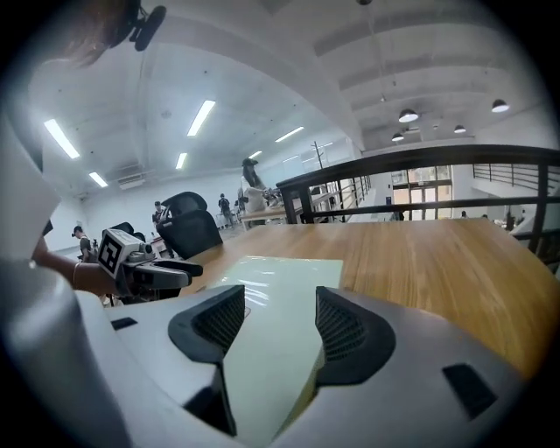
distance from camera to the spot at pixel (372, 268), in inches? Roughly 10.4 inches.
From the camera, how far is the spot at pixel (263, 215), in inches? It's 63.7 inches away.
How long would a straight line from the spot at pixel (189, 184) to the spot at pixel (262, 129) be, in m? Looks like 3.861 metres.
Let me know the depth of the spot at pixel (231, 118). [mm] The spot at pixel (231, 118) sits about 3451 millimetres away.
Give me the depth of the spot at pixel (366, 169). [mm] 520 millimetres from the camera.
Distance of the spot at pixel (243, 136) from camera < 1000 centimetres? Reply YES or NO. YES
